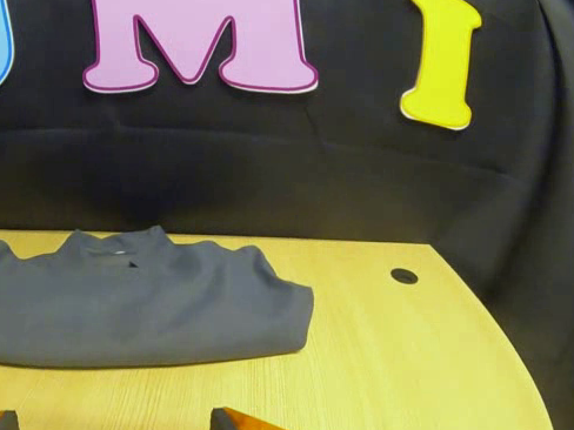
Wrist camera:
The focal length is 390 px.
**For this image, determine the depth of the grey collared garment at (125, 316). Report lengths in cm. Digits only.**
45.3

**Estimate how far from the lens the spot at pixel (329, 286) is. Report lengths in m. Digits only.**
0.647

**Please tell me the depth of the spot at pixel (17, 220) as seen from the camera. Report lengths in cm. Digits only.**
63.0

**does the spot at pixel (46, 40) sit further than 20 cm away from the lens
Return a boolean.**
true

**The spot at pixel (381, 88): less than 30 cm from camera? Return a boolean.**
false

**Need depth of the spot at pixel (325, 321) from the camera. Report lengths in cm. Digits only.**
54.8

